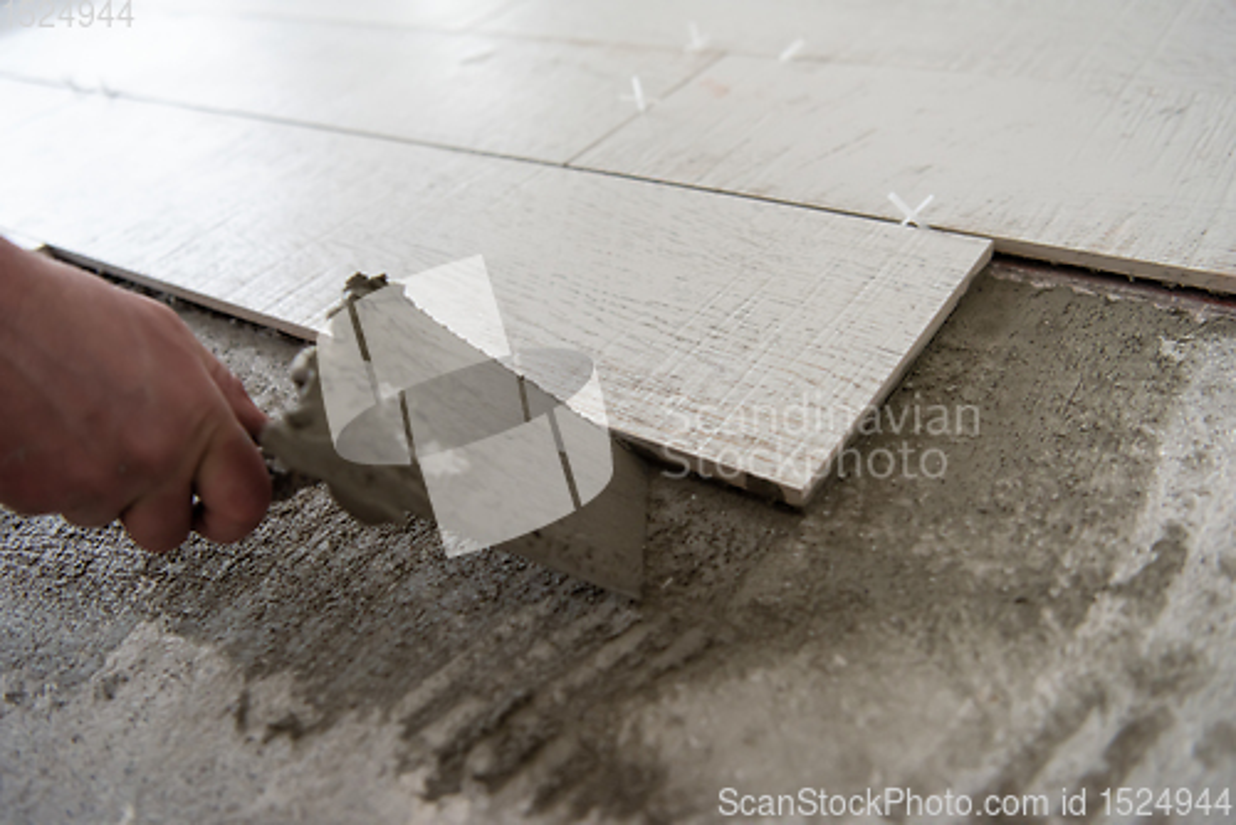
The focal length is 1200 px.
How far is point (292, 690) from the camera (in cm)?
51.8
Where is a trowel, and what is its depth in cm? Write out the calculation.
Location: (458, 443)
Edges: (295, 364), (641, 532)
Size in the image = √((641 - 295)² + (532 - 364)²) = 385 px
Physical size ≈ 17.0 cm
Distance = focal length × physical size / size in the image = 1200 × 17.0 / 385 = 53.0 cm
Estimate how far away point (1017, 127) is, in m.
0.787
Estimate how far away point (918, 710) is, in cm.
47.8
